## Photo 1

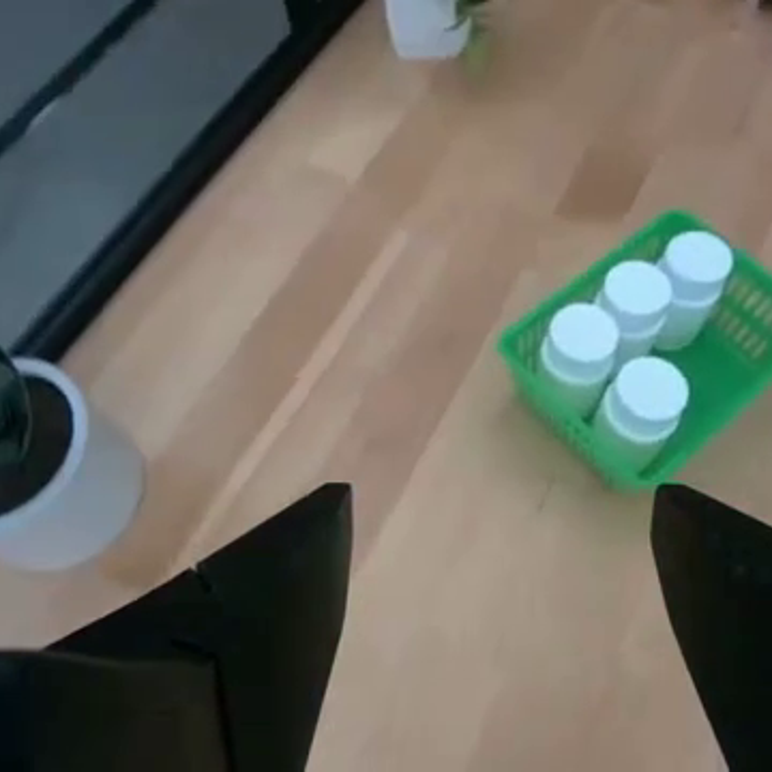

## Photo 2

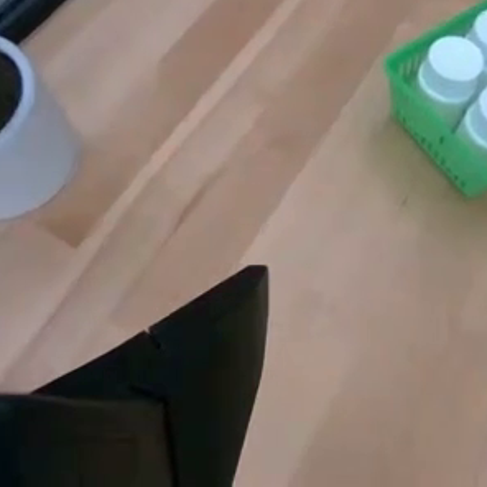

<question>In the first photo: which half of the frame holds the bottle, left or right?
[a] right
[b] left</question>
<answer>[a] right</answer>
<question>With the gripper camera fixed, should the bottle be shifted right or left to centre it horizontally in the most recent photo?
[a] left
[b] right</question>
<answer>[a] left</answer>
